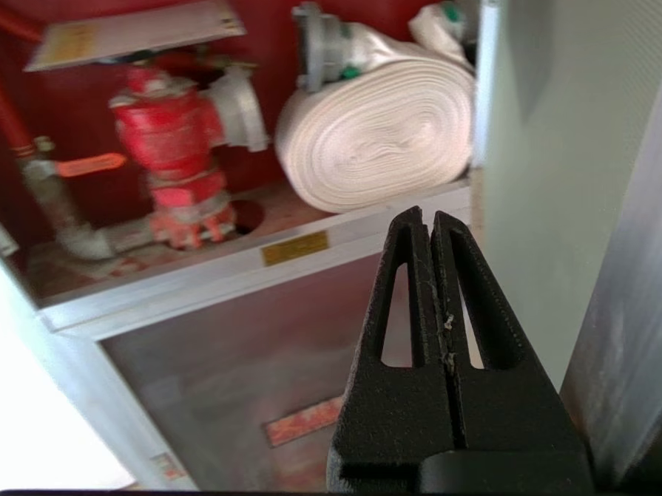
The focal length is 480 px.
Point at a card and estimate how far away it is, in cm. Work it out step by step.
Location: (134, 35)
Endpoints: (37, 49), (236, 15)
Size in pixels = √((236 - 37)² + (49 - 15)²) = 202 px
Physical size ≈ 19.4 cm
Depth = focal length × physical size / size in pixels = 480 × 19.4 / 202 = 46.1 cm
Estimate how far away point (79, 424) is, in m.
0.991
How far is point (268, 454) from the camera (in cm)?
94.0
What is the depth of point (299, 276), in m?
0.690
